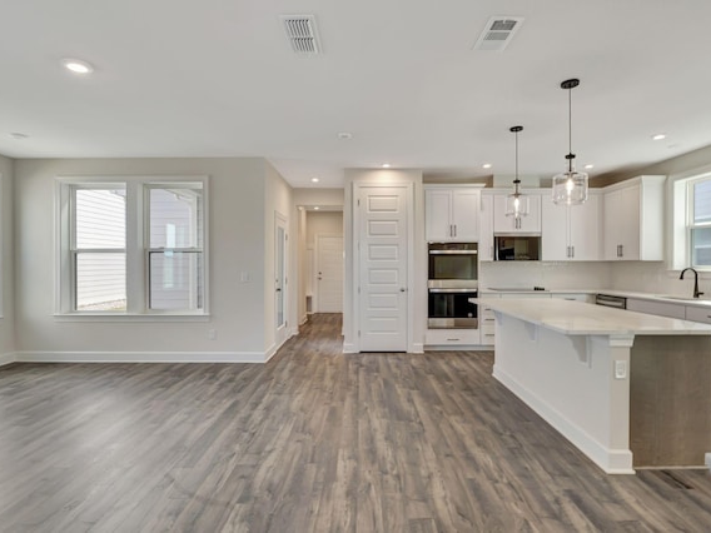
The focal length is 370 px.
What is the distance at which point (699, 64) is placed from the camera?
2516 millimetres

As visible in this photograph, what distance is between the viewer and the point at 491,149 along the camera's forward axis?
447 cm

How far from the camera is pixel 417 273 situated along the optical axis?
5483mm

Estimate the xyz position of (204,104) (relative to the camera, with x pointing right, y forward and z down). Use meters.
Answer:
(-1.30, 3.27, -1.41)

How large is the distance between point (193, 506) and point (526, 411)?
8.78 ft

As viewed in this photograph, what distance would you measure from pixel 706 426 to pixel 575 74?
251 cm

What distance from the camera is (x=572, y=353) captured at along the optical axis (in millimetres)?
2694

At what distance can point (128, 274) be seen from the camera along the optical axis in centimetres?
499

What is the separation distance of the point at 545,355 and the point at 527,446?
836mm

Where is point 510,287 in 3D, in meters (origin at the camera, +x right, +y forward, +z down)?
(2.48, 5.91, 0.33)

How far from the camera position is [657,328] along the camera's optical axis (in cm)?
217

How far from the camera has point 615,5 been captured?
6.36 feet

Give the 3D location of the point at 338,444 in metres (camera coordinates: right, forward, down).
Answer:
(-0.12, 2.69, 1.28)

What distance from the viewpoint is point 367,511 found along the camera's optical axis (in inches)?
77.2

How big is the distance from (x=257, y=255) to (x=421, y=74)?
10.2 feet

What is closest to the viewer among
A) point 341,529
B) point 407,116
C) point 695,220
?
point 341,529

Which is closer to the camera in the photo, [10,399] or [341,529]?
[341,529]

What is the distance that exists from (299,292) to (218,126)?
442cm

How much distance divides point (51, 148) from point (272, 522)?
4963 millimetres

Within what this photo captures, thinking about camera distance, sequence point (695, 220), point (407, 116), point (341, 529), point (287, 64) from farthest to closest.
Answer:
1. point (695, 220)
2. point (407, 116)
3. point (287, 64)
4. point (341, 529)

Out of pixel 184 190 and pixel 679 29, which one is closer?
pixel 679 29

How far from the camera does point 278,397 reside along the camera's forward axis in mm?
3672

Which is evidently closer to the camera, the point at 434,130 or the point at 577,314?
the point at 577,314
